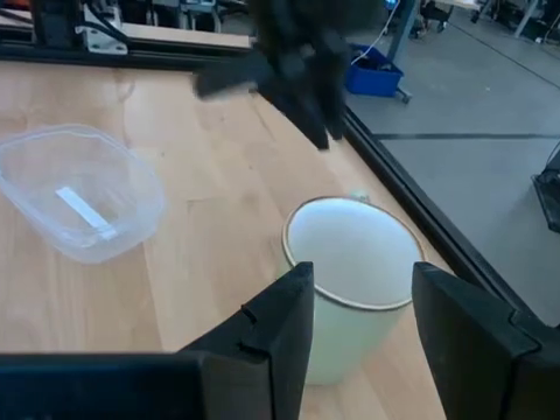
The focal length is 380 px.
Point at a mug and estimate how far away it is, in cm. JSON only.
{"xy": [347, 274], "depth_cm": 21.5}
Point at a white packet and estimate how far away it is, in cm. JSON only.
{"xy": [82, 209], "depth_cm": 34.4}
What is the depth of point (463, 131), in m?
2.883
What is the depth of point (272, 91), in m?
0.272
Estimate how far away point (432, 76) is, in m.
3.683
